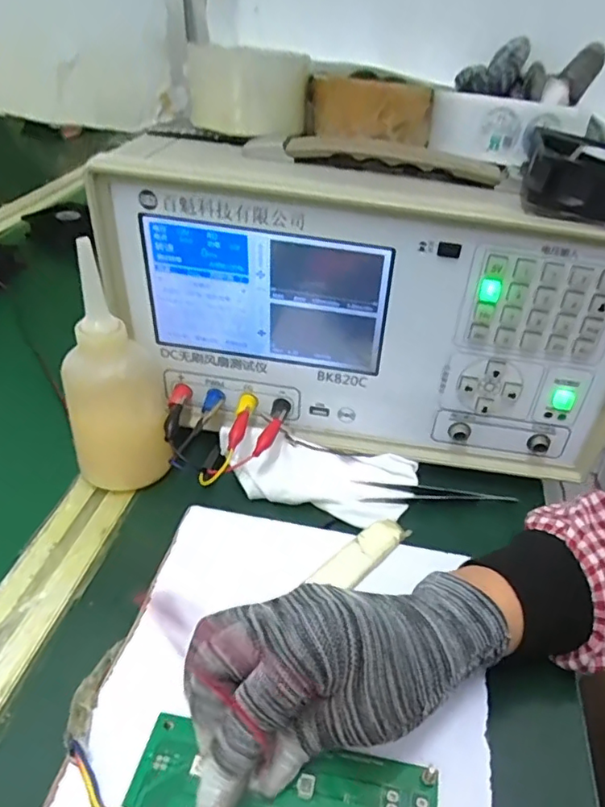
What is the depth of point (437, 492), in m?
0.413
